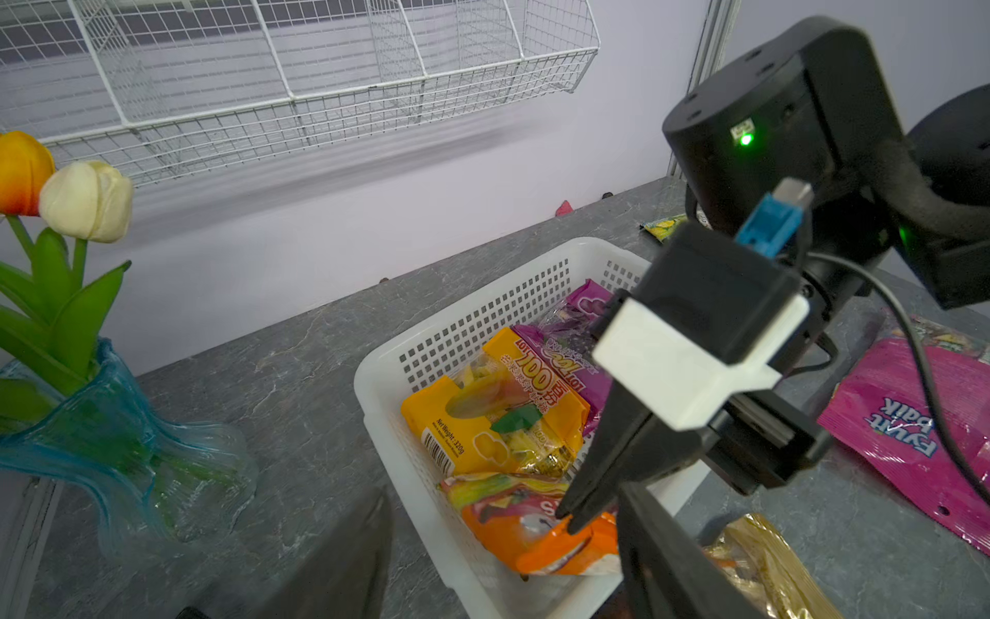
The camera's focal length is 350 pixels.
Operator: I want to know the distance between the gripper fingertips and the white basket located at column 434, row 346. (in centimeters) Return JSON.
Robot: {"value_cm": 30}
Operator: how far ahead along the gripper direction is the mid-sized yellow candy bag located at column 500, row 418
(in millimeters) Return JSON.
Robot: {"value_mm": 186}
